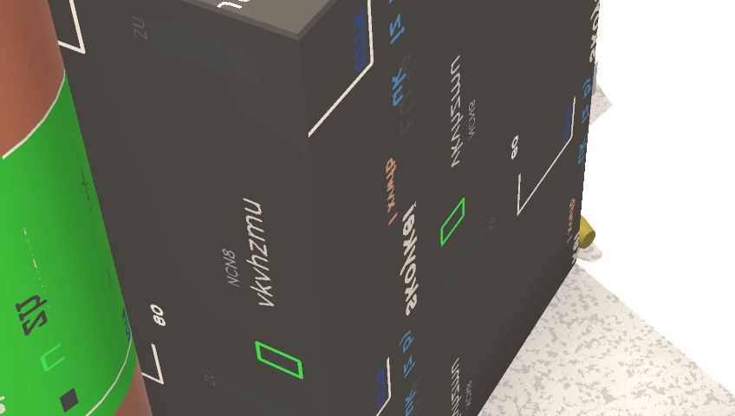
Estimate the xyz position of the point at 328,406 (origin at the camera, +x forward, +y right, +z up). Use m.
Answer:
(0.353, -0.010, -0.049)

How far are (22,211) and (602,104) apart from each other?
0.288m

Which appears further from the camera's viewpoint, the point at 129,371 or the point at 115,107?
the point at 129,371

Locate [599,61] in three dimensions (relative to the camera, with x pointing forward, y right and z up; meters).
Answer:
(0.593, 0.096, 0.061)

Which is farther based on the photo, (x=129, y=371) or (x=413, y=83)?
(x=129, y=371)

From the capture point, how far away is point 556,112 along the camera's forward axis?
0.430m

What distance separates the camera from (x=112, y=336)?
413mm

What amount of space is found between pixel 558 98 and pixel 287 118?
0.159 m

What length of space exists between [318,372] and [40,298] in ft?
0.264

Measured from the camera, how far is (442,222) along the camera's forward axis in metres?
0.374

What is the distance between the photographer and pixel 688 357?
1.581ft

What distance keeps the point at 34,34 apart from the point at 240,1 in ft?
0.259

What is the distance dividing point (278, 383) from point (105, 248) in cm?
7.4

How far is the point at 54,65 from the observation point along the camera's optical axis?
1.148 feet

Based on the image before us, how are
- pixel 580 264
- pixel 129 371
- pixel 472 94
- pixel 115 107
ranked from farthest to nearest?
pixel 580 264 → pixel 129 371 → pixel 472 94 → pixel 115 107

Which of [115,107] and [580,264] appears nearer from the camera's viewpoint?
[115,107]

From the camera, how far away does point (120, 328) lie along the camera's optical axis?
16.49 inches

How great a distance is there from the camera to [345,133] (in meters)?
0.302

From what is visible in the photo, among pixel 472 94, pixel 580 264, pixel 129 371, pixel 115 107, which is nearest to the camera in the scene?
pixel 115 107

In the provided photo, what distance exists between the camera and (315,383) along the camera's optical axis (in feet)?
1.144

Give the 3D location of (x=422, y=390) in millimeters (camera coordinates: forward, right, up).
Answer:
(408, 16, -52)

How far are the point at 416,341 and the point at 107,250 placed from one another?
0.300ft

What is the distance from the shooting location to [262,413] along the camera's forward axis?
0.373 meters
